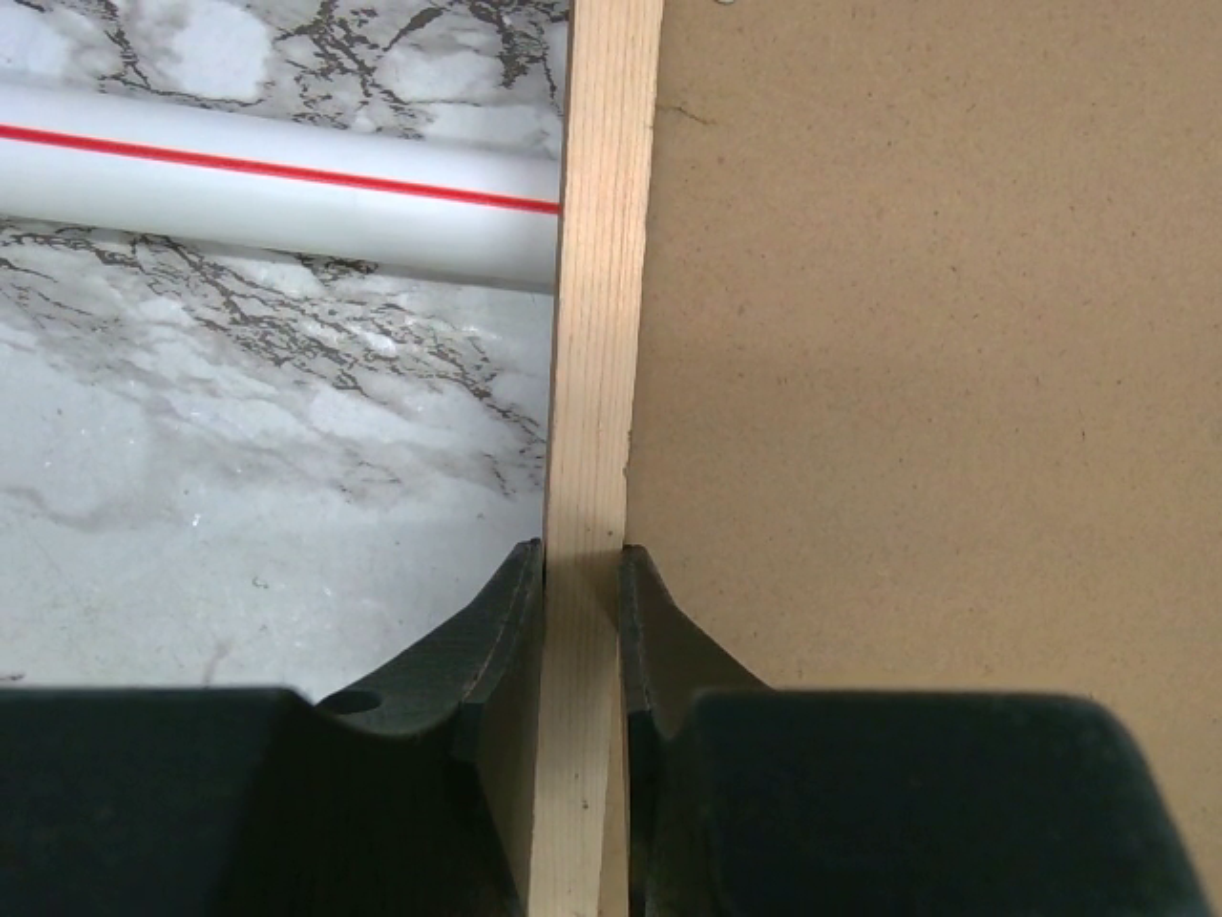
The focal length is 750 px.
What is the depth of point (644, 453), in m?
0.15
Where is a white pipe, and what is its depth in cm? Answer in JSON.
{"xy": [90, 161], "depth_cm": 13.7}
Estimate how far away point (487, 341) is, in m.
0.17
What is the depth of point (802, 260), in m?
0.15
